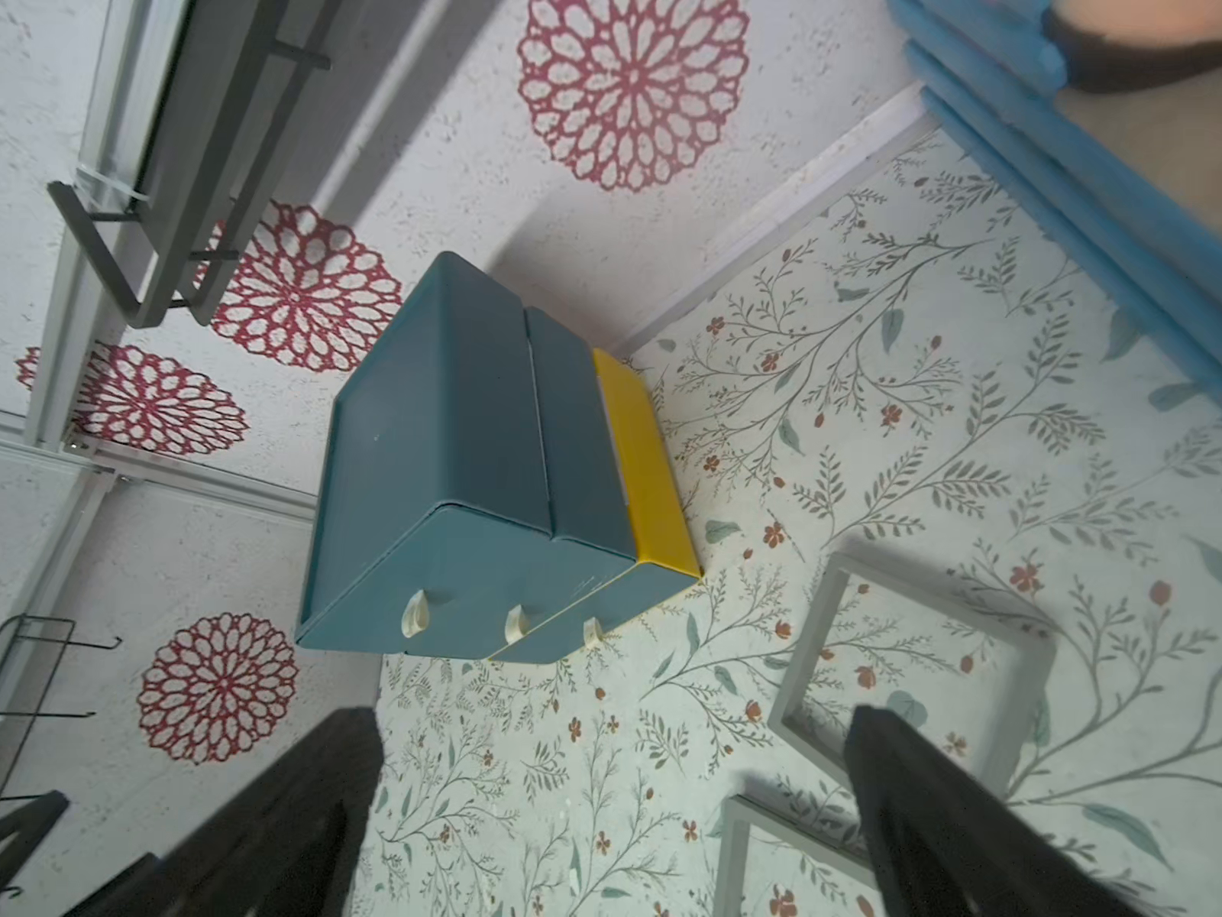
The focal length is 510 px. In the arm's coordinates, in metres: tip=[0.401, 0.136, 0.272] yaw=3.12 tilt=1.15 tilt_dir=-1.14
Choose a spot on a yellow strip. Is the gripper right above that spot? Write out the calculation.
Yellow strip: pixel (655, 513)
Going straight down, the gripper lands at: (977, 751)
Offset right in the picture ~ -0.157 m
Offset up in the picture ~ 0.148 m
Picture right, in the arm's axes = (cos(yaw), sin(yaw)) = (cos(3.12), sin(3.12)) = (-1.000, 0.022)
Picture up, in the arm's axes = (-sin(yaw), cos(yaw)) = (-0.022, -1.000)
Move = offset right * picture right + offset up * picture up = -0.157 * (-1.000, 0.022) + 0.148 * (-0.022, -1.000) = (0.154, -0.151) m
Goal = tip + move = (0.401, 0.136) + (0.154, -0.151) = (0.555, -0.015) m
Distance to move = sqrt(0.154**2 + (-0.151)**2) = 0.216 m
Lined up (within 0.02 m)? 0.216 >= 0.02, so no
